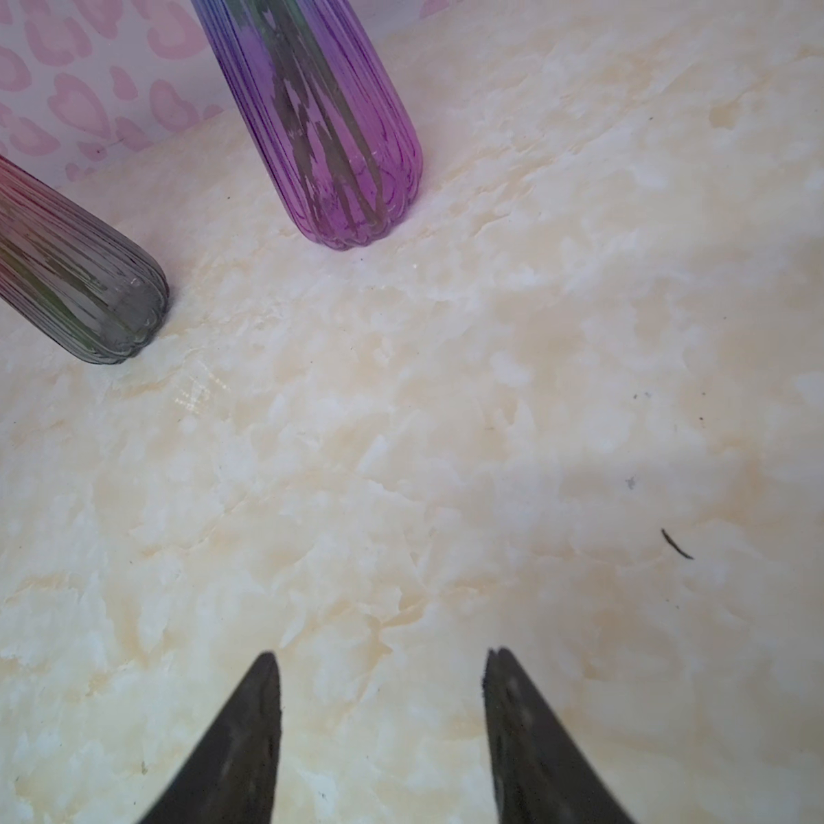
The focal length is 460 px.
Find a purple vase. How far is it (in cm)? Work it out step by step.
Pixel: (330, 127)
Edge pixels: (252, 135), (385, 73)
Apparent size = √((385 - 252)² + (135 - 73)²) = 147 px
Actual size ≈ 8.8 cm
Distance = focal length · actual size / apparent size = 460 · 8.8 / 147 = 27.5 cm
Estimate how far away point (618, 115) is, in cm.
29.5
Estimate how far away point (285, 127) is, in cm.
27.0
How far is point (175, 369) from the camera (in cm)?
36.9
